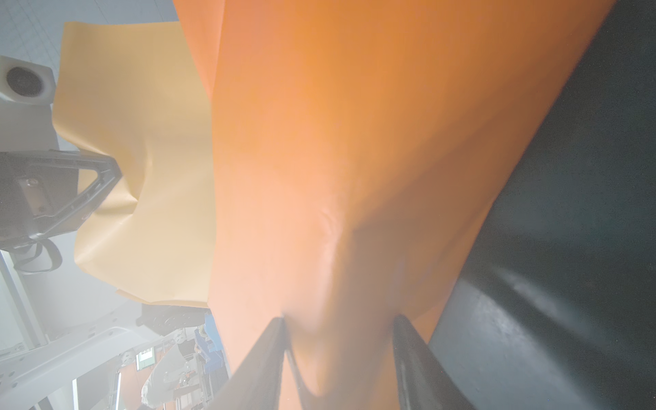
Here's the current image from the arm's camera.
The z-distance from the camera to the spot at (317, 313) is 7 cm.
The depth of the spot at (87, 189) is 18 cm.
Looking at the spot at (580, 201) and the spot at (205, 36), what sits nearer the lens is the spot at (580, 201).
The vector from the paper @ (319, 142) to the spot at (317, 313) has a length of 5 cm.
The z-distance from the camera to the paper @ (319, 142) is 6 cm.
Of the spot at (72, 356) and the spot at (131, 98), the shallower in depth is the spot at (131, 98).
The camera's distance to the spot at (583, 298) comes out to 8 cm.
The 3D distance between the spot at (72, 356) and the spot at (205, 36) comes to 47 cm.
